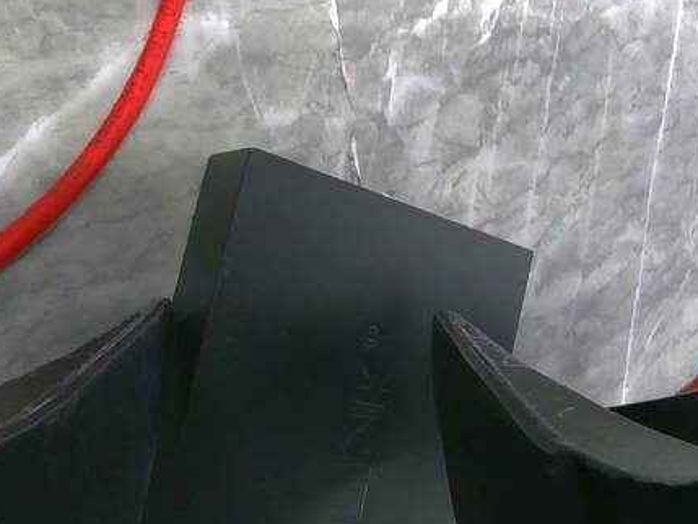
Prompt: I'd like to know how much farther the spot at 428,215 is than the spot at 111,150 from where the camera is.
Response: 1.0 inches

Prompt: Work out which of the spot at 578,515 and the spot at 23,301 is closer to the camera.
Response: the spot at 578,515

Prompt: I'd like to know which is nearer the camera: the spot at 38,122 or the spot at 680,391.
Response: the spot at 38,122

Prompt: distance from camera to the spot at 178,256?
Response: 6.3 inches

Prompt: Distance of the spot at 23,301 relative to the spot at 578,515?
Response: 4.9 inches

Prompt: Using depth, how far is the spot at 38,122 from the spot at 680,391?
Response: 11.4 inches

